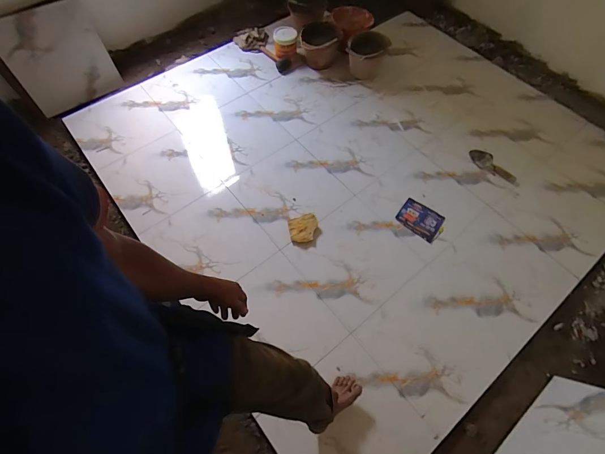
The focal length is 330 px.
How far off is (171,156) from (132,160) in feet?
0.643

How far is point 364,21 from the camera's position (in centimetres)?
215.3

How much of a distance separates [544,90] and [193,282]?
263.9cm

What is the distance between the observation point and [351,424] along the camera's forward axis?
1250mm

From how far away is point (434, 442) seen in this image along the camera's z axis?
1.247 meters

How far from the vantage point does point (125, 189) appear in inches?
63.75

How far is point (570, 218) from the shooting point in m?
1.686

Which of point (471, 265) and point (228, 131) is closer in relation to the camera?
point (471, 265)

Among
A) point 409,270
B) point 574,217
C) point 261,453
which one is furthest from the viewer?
point 574,217

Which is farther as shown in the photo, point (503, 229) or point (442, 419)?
point (503, 229)

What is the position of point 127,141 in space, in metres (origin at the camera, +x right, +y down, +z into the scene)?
(-0.927, -0.455, 1.734)

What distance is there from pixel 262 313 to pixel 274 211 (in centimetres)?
51.5

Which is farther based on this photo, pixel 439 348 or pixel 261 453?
pixel 439 348

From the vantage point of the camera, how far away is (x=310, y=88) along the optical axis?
80.92 inches

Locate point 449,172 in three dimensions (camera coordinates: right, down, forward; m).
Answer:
(0.808, -0.298, 1.803)

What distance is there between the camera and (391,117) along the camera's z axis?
6.678 feet

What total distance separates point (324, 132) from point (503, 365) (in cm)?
144.8

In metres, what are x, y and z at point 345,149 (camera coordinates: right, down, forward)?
(0.245, -0.440, 1.864)

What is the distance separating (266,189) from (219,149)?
68.8 cm

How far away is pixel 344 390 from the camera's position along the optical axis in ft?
3.940

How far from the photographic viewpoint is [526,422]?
127.0 centimetres

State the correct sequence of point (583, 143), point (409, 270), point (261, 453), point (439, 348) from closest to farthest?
point (261, 453)
point (439, 348)
point (409, 270)
point (583, 143)

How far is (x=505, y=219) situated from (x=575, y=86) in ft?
4.073
